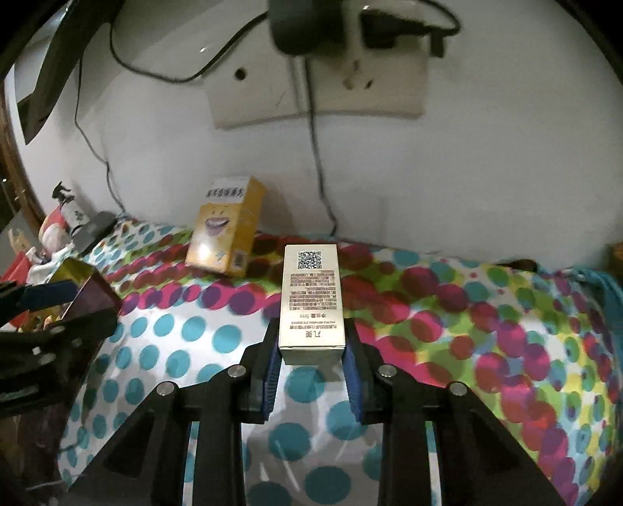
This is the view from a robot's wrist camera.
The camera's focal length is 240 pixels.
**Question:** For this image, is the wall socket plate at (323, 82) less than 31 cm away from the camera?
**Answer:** yes

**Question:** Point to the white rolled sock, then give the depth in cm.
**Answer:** no white rolled sock in this image

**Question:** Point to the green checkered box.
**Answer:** not in frame

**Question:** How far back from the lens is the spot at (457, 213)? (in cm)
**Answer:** 16.2 cm

